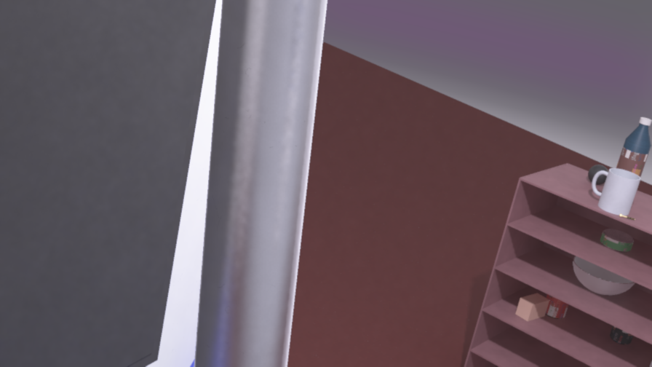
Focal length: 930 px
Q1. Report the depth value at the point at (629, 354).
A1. 2.564 meters

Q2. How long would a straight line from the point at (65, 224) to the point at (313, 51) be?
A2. 0.250 meters

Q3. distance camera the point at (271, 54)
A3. 0.397 meters

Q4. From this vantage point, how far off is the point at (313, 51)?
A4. 0.408 meters

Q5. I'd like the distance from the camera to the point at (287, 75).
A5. 0.402 meters

